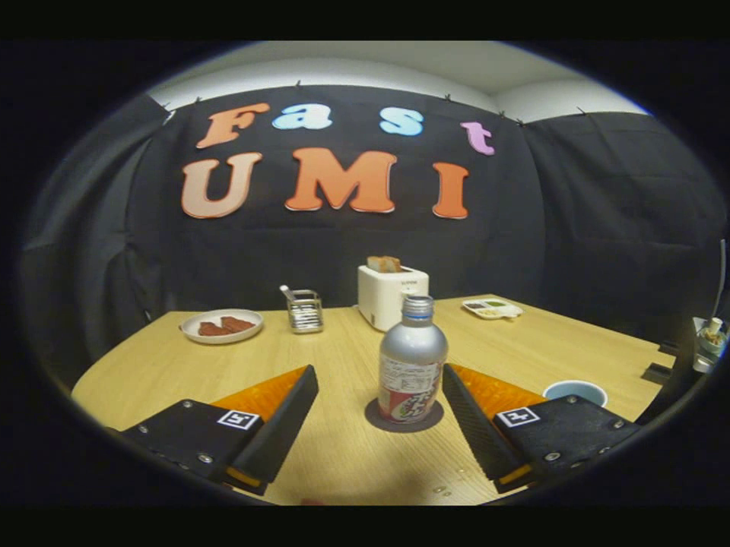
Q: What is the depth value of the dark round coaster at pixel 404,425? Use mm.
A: Around 212 mm
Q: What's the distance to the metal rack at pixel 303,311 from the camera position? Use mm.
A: Around 467 mm
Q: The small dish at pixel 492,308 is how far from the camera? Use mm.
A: Around 580 mm
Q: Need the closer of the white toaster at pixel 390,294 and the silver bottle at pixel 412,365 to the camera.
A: The silver bottle
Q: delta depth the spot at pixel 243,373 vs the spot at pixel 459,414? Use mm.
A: Around 203 mm
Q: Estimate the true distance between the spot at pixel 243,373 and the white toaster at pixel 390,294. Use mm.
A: Around 300 mm
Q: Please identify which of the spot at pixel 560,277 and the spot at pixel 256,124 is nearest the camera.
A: The spot at pixel 256,124
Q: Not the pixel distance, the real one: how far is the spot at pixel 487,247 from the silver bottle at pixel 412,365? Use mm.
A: Around 675 mm
